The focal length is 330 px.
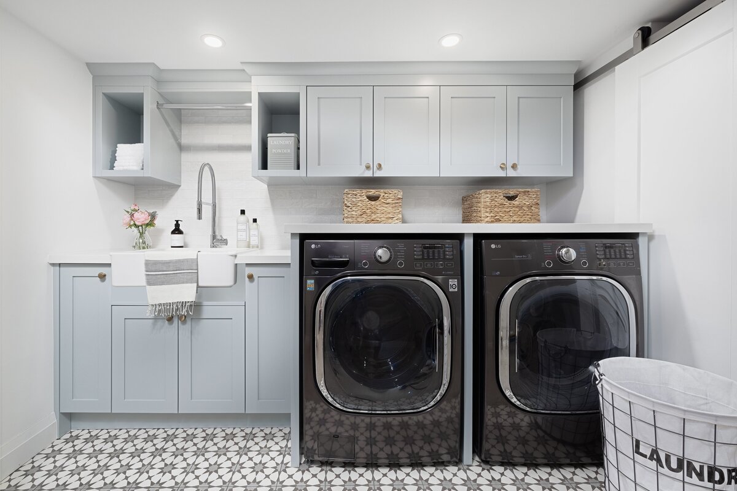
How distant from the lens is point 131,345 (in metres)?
1.74

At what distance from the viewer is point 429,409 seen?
4.83 ft

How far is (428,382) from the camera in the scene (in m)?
1.46

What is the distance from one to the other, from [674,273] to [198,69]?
280cm

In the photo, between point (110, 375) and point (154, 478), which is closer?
point (154, 478)

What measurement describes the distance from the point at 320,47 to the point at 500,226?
1.36m

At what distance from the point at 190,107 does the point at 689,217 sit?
105 inches

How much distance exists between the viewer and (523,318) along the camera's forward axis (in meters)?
1.44

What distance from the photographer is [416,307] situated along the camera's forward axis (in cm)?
145

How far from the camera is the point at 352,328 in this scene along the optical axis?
4.74ft

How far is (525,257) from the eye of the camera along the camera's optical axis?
4.74 ft

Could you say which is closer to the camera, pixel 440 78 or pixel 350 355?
pixel 350 355

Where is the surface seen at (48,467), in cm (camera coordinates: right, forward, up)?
(-146, 151, -101)

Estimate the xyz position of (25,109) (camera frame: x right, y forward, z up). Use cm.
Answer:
(-165, 159, 65)

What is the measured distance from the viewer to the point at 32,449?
159cm

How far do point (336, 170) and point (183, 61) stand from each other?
3.63 ft

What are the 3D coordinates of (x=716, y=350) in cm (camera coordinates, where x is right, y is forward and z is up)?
(141, 134, -42)

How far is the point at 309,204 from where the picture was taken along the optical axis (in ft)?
7.95

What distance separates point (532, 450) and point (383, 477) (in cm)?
68

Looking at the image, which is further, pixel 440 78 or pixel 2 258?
pixel 440 78

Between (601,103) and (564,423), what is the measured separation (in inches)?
69.3
